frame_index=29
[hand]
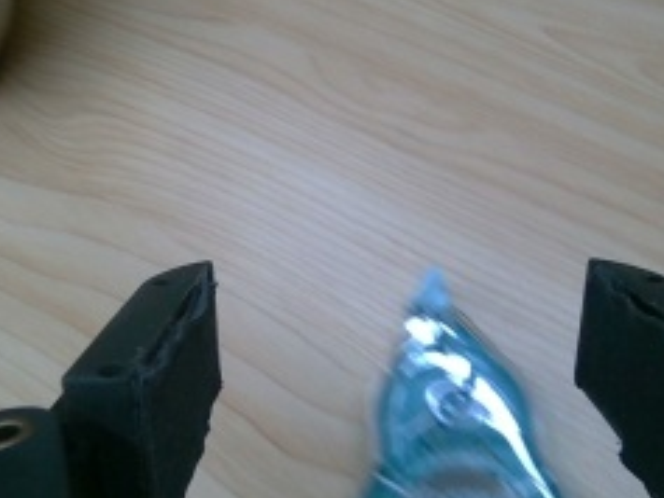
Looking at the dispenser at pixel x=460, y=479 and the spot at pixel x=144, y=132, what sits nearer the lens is the dispenser at pixel x=460, y=479.
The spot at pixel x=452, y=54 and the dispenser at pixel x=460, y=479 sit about 16.6 cm from each other.
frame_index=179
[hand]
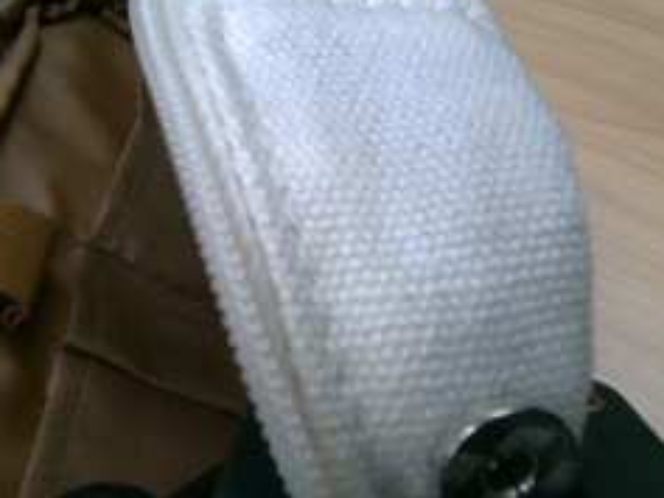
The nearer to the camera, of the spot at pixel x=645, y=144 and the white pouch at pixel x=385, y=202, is the white pouch at pixel x=385, y=202.
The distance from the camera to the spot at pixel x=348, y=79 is 6.8 cm.
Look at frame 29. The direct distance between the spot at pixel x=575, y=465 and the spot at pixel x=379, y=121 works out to 13.2 cm.
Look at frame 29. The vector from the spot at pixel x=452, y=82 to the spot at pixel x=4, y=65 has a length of 19.0 cm.
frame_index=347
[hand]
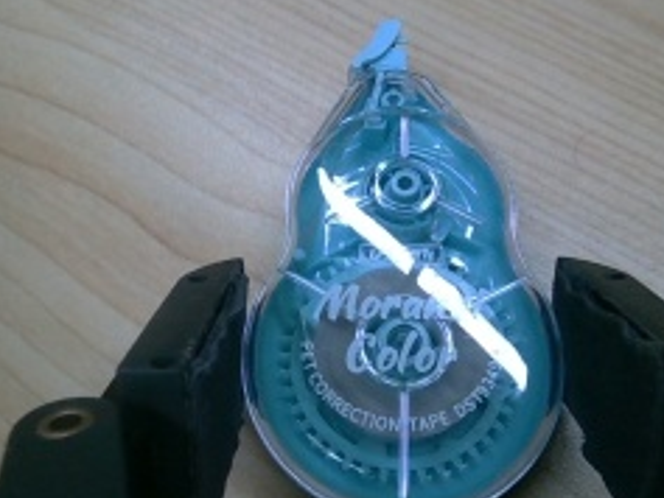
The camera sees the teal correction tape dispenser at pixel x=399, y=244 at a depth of 8.8 cm.
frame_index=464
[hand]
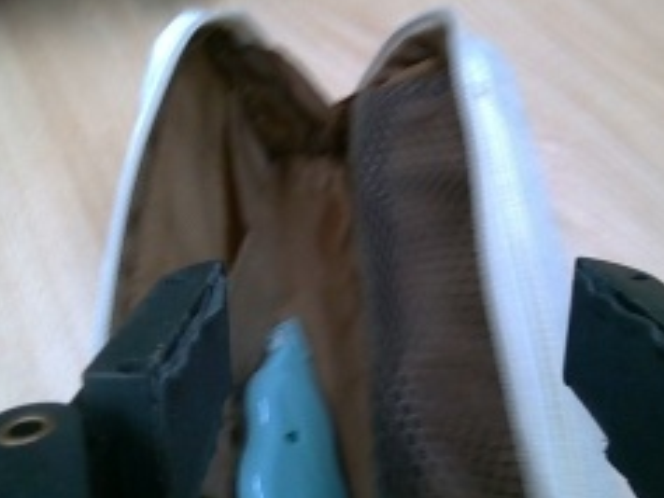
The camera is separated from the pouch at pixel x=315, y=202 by 25.9 cm.
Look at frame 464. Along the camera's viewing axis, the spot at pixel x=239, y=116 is 22.5 cm out.
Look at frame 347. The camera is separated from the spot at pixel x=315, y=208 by 9.1 cm.
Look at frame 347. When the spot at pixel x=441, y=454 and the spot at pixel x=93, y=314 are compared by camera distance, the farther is the spot at pixel x=93, y=314.
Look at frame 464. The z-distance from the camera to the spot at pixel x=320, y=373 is 22.1 cm.
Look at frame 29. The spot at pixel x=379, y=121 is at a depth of 22.2 cm.
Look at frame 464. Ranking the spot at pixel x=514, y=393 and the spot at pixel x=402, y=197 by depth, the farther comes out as the spot at pixel x=402, y=197.
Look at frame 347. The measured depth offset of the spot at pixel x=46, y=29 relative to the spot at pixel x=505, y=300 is 6.1 cm.
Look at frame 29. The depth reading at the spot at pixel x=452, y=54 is 23.9 cm.
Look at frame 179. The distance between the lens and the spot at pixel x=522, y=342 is 6.2 cm.
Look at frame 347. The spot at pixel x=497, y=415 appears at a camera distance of 8.1 cm.
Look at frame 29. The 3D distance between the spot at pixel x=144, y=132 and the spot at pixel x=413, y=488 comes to 16.3 cm.
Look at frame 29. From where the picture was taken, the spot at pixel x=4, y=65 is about 26.4 cm away.
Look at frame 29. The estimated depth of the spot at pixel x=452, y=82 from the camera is 23.0 cm.
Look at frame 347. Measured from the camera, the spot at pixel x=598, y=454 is 8.1 cm away.
